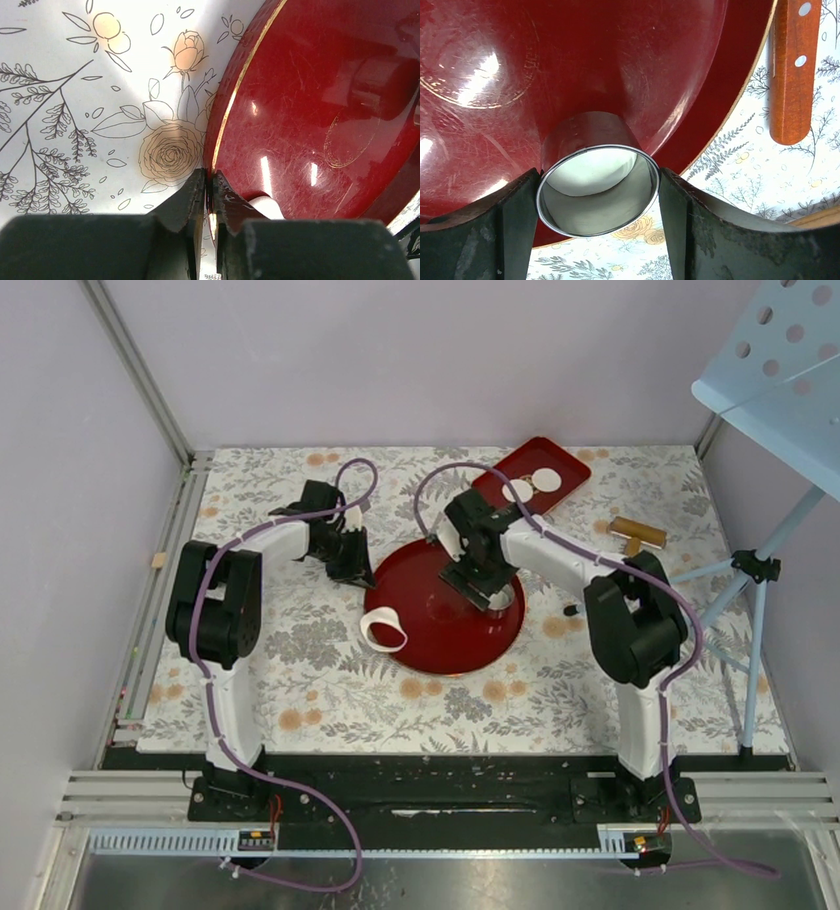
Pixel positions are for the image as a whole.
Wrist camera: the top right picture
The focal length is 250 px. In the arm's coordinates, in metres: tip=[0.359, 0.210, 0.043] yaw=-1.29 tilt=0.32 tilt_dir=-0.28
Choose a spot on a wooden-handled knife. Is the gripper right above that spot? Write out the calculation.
Wooden-handled knife: pixel (794, 68)
Where the gripper would land: (597, 165)
Offset right in the picture ≈ 0.128 m
Offset up in the picture ≈ 0.047 m
Picture right, in the arm's axes = (cos(yaw), sin(yaw)) = (cos(-1.29), sin(-1.29)) = (0.277, -0.961)
Picture up, in the arm's axes = (-sin(yaw), cos(yaw)) = (0.961, 0.277)
Move = offset right × picture right + offset up × picture up = 0.128 × (0.277, -0.961) + 0.047 × (0.961, 0.277) = (0.081, -0.110) m
Goal = tip + move = (0.359, 0.210) + (0.081, -0.110) = (0.440, 0.100) m
Distance to move = √(0.081² + (-0.110)²) = 0.137 m
Lined up (within 0.02 m)? 0.137 ≥ 0.02, so no
